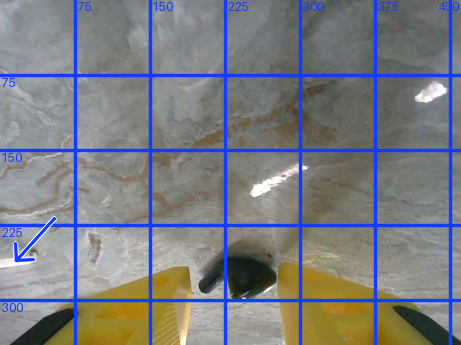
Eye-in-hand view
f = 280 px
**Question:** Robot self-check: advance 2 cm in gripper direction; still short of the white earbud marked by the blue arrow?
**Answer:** yes

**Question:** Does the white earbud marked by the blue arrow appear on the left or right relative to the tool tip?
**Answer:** left

